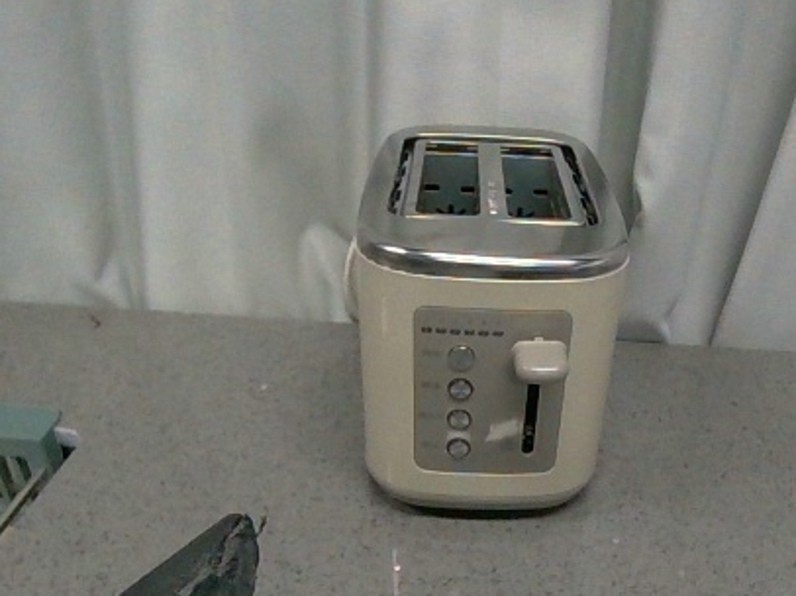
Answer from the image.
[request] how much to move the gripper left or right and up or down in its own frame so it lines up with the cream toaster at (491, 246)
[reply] 15 millimetres left, then 67 millimetres down
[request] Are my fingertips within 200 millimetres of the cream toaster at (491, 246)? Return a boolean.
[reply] false
